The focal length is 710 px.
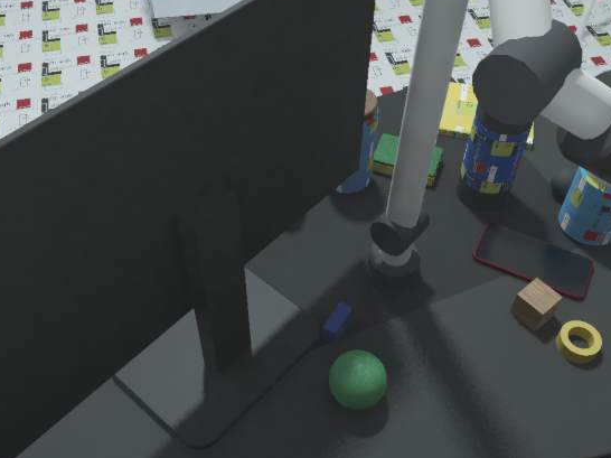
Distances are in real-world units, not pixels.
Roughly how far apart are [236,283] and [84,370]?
0.577 ft

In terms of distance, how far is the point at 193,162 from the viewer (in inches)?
24.62

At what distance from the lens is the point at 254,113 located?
0.658 metres

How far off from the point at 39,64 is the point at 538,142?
199.5 centimetres

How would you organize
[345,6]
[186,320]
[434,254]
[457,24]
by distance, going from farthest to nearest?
1. [434,254]
2. [186,320]
3. [345,6]
4. [457,24]

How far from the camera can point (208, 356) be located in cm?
82.3

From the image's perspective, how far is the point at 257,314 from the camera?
35.27 inches

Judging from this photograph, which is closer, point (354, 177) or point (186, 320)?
point (186, 320)

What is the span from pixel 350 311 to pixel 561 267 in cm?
30.2

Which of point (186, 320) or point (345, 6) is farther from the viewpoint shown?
point (186, 320)

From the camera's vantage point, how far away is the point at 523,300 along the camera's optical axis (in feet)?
2.892

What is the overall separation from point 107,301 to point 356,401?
0.304 metres

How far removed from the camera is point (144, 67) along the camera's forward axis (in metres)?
0.519

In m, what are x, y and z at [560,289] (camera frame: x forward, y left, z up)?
(0.928, -0.336, -0.080)

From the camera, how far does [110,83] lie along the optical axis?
0.502 meters

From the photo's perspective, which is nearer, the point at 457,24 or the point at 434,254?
the point at 457,24

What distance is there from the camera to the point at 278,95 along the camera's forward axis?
0.673 meters

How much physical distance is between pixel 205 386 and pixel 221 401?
1.06 inches

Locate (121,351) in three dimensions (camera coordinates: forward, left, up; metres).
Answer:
(0.697, 0.181, -0.120)

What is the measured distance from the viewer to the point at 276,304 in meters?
0.906

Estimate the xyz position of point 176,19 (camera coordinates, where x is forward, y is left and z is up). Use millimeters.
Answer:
(2735, 502, 812)

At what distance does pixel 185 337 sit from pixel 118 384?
0.095 meters

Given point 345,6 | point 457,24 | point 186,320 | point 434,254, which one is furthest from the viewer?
point 434,254
